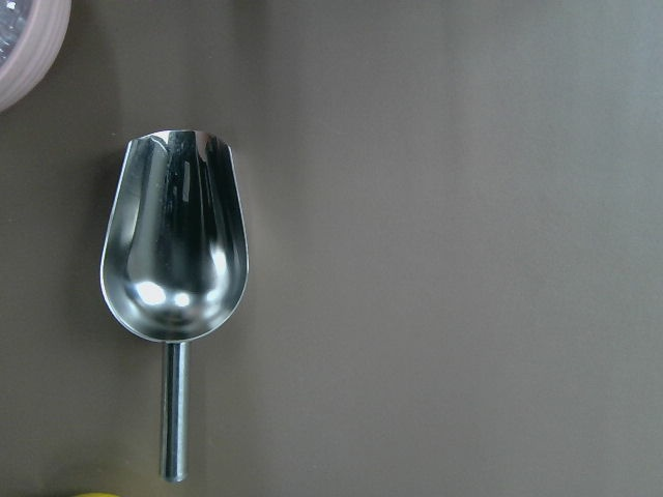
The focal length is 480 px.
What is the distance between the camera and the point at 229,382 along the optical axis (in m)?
0.375

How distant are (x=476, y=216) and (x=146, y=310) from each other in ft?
0.828

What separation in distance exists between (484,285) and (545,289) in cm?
5.1

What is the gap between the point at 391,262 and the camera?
0.373 metres

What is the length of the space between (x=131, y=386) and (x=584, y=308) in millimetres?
366

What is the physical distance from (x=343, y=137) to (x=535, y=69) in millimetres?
155

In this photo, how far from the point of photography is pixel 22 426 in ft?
1.202

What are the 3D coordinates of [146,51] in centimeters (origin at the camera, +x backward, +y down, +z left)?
(-34.1, -14.0, 13.3)

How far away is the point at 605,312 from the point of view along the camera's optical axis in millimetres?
392

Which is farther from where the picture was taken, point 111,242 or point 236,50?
point 236,50

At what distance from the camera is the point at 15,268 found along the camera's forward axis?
35.2 centimetres

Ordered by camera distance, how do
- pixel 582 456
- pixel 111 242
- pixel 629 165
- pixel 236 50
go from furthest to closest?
pixel 582 456 → pixel 629 165 → pixel 236 50 → pixel 111 242

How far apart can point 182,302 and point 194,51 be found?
18.1 centimetres

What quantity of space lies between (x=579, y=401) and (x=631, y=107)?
24.2 centimetres

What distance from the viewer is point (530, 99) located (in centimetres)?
36.7

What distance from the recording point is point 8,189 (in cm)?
34.5

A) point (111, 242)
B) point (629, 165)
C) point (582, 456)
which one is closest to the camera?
point (111, 242)

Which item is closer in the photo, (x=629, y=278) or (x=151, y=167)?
(x=151, y=167)

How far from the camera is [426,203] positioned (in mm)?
370

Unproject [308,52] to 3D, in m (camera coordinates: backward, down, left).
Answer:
(-0.350, -0.142, 0.018)

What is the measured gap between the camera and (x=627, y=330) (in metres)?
0.395

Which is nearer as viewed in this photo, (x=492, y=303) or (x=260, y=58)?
(x=260, y=58)

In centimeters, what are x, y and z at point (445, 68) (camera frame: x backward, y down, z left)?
(-35.9, -13.4, -8.5)
